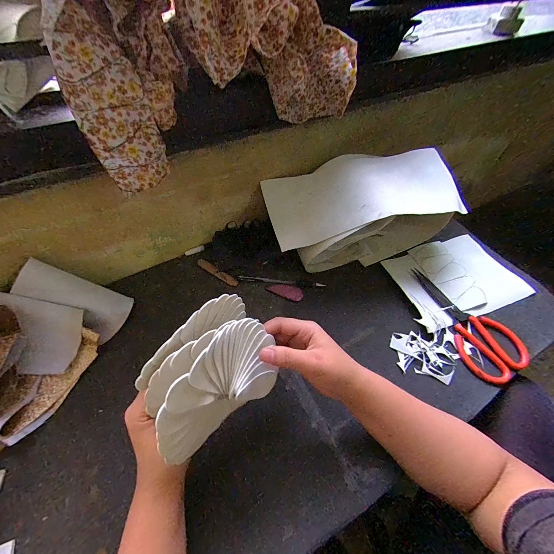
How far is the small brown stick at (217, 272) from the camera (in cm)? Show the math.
Edges: (197, 260), (237, 285)
Real size across the view ≈ 8.6 cm
Size in pixels = √((237 − 197)² + (285 − 260)²) = 47 px
Focal length ≈ 260 px
Distance = focal length × real size / size in pixels = 260 × 8.6 / 47 = 47.6 cm
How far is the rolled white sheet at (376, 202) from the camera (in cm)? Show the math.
Edges: (275, 236), (454, 179)
Real size across the view ≈ 35.5 cm
Size in pixels = √((454 − 275)² + (236 − 179)²) = 188 px
Distance = focal length × real size / size in pixels = 260 × 35.5 / 188 = 49.1 cm
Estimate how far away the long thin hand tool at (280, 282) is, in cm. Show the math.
Edges: (235, 277), (326, 286)
Real size across the view ≈ 16.4 cm
Size in pixels = √((326 − 235)² + (286 − 277)²) = 91 px
Distance = focal length × real size / size in pixels = 260 × 16.4 / 91 = 46.9 cm
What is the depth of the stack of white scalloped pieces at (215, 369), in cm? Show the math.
Edges: (156, 434), (273, 337)
Real size across the view ≈ 14.7 cm
Size in pixels = √((273 − 156)² + (434 − 337)²) = 152 px
Distance = focal length × real size / size in pixels = 260 × 14.7 / 152 = 25.1 cm
